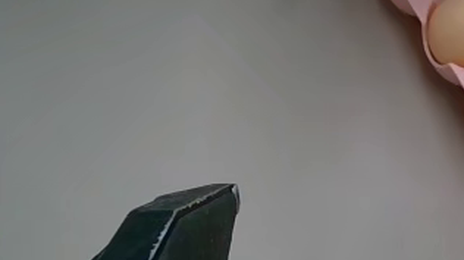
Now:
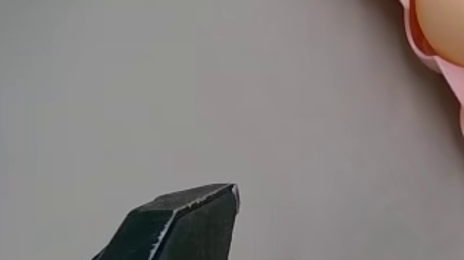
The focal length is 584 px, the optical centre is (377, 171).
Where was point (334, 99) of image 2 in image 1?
[403, 189]
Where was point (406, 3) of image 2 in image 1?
out of view
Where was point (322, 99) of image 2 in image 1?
[391, 189]
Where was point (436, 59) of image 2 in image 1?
out of view
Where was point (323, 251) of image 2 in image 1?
out of view
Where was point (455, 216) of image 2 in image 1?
out of view
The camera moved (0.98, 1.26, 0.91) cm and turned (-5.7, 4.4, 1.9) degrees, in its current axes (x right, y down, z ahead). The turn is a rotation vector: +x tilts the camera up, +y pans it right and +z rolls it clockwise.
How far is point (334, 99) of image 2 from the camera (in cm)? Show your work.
In image 1: (403, 189)
Lens distortion: small
With the camera's turn undone = (403, 189) rotated by (5.7, -4.4, -1.9) degrees = (358, 131)
Disparity in y = 131 - 99 = 32 px
Pixels from centre = 131 - 171 = -40 px
Depth = (focal length · move down - pixels from centre · move ahead) / disparity = (584 · 1.26 - (-40) · 0.91) / 32 = (735.84 - (-36.4)) / 32 = 772.24 / 32 = 24.1 cm
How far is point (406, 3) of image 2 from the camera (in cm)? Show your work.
In image 1: out of view, so can't triangulate
Estimated depth ≈ 23.2 cm
